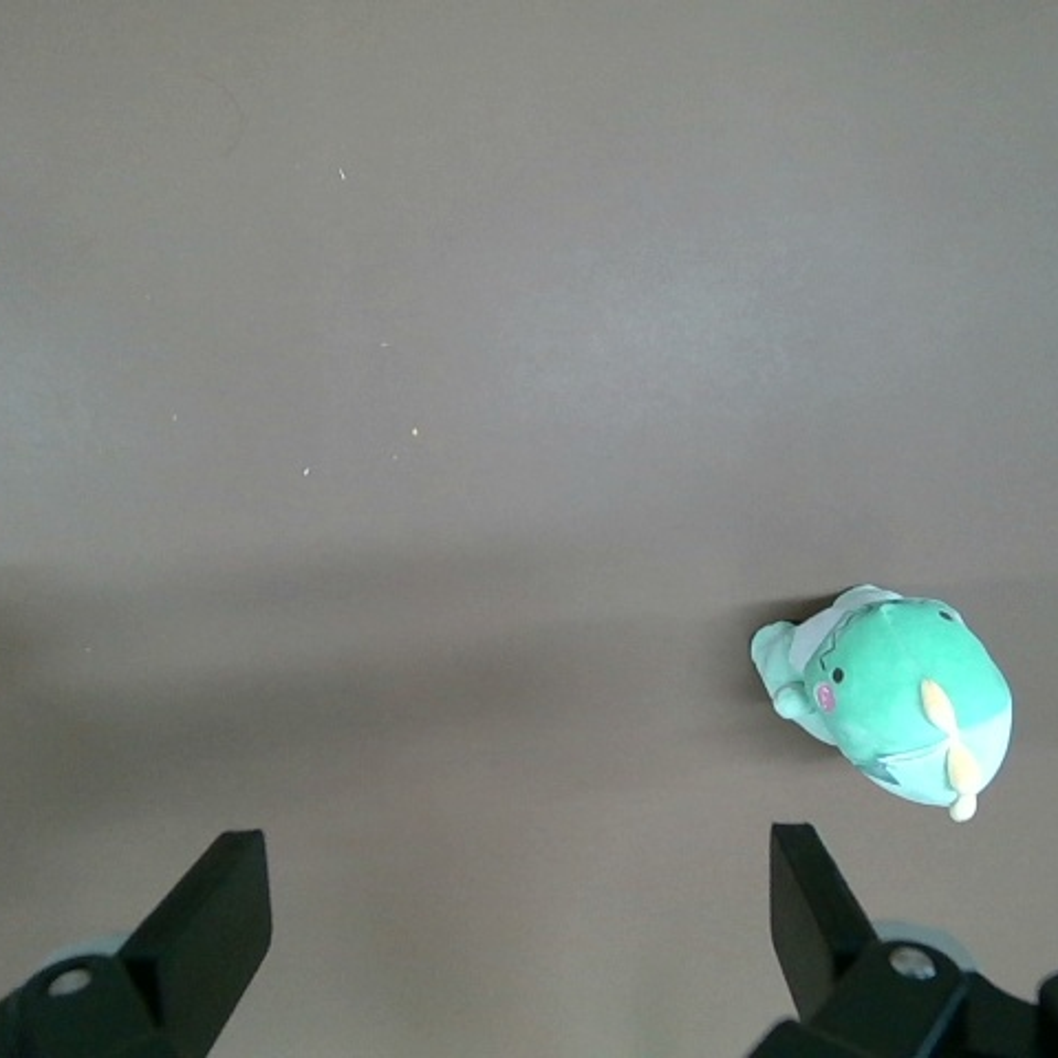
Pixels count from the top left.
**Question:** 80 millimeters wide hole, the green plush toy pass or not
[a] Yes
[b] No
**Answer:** b

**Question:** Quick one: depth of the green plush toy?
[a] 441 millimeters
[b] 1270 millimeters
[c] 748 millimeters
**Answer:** a

